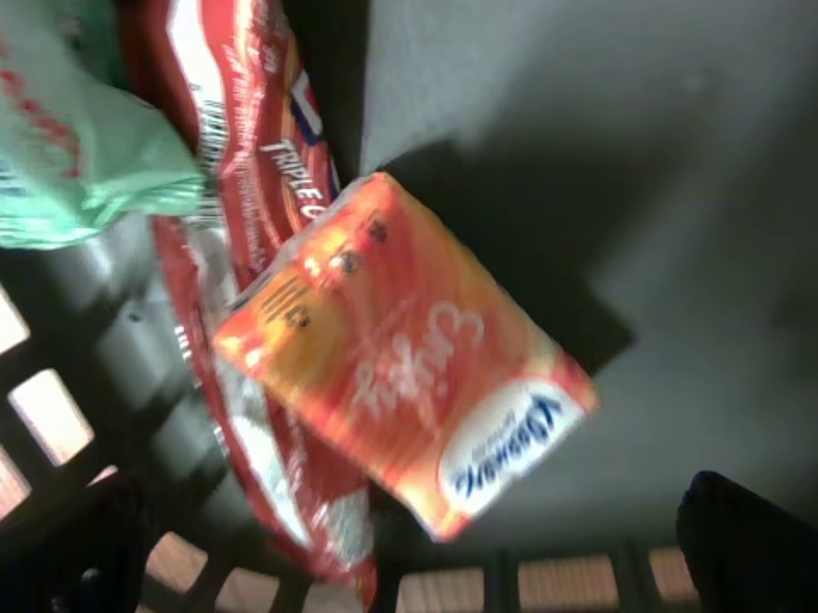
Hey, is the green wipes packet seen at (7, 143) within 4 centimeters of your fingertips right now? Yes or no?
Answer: No
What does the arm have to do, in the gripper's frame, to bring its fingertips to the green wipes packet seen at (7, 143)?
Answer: Left by 7.2 centimeters / up by 5.5 centimeters / forward by 3.1 centimeters
